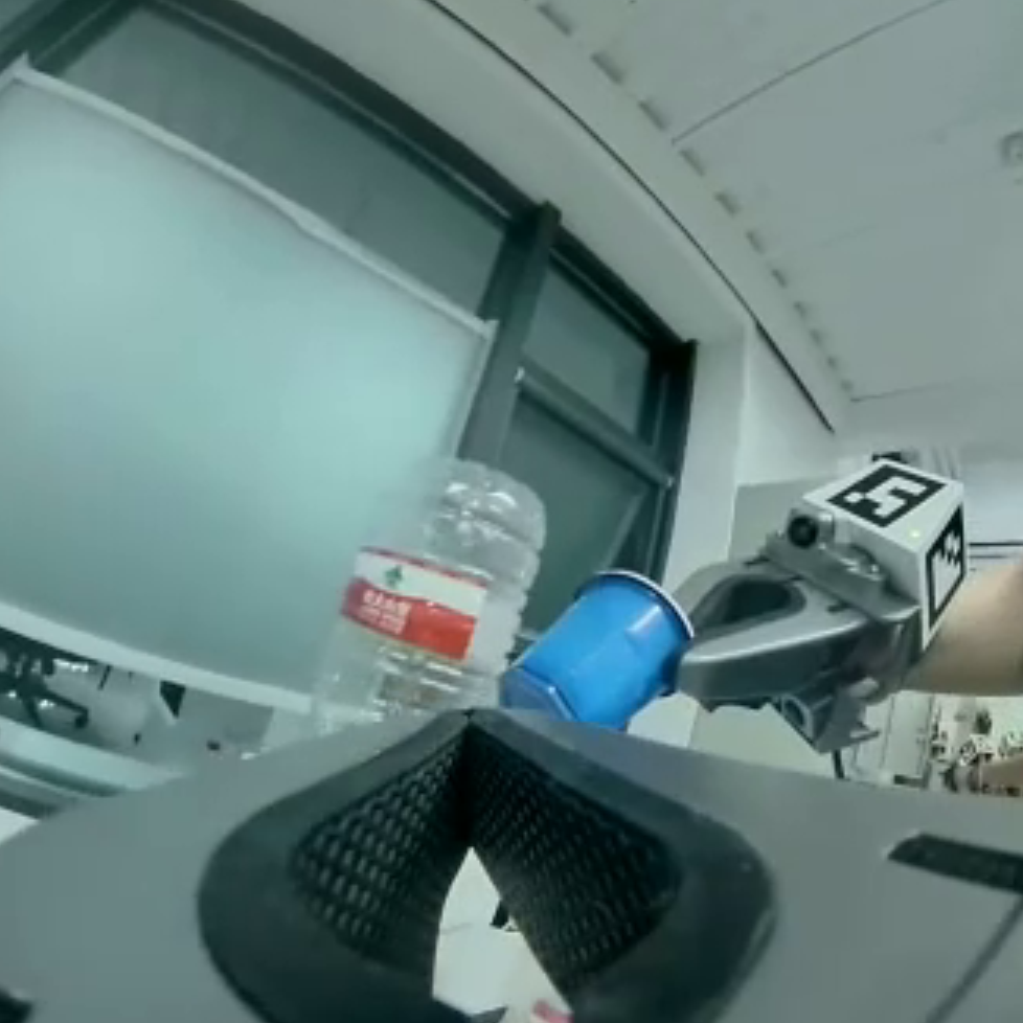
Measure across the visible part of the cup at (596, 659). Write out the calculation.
Physical span ≈ 5.5 cm
Edge pixels: (555, 622), (645, 704)
Span in the image = √((645 - 555)² + (704 - 622)²) = 122 px
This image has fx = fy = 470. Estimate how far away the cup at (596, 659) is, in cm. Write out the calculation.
Distance = focal length · physical span / span in the image = 470 · 5.5 / 122 = 21.2 cm
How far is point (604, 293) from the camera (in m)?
1.884
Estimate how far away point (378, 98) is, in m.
1.325
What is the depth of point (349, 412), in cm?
125.8
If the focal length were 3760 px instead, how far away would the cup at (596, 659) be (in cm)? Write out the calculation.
Distance = focal length · physical span / span in the image = 3760 · 5.5 / 122 = 169.5 cm
